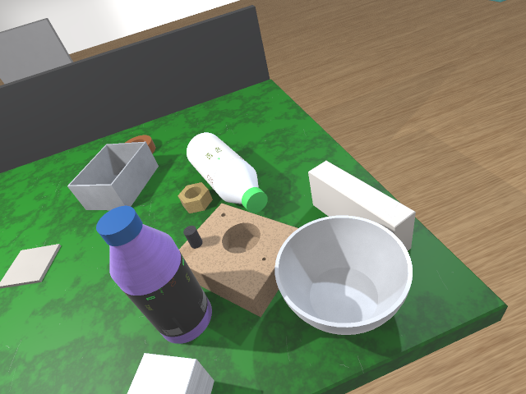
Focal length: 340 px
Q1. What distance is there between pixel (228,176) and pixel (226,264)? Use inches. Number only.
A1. 4.9

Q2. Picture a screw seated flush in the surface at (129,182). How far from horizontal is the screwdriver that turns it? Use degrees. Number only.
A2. 0

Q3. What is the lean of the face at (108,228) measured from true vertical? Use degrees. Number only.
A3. 90

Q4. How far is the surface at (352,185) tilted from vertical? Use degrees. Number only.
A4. 90

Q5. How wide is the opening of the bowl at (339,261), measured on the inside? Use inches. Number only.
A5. 4.3

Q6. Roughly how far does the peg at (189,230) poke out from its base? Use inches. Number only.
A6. 0.9

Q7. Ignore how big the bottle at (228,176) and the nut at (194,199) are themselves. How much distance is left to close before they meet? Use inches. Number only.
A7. 0.2

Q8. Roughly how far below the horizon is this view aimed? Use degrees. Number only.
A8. 41

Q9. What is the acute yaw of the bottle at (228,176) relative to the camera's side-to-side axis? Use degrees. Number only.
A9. 58

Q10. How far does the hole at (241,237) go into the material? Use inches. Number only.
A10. 0.9

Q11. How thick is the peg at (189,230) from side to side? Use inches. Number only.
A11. 0.6

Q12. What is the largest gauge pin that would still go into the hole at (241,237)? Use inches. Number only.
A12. 1.7

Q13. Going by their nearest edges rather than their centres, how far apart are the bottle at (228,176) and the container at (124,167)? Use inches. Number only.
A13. 3.1

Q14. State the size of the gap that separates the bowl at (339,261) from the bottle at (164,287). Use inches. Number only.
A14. 3.0

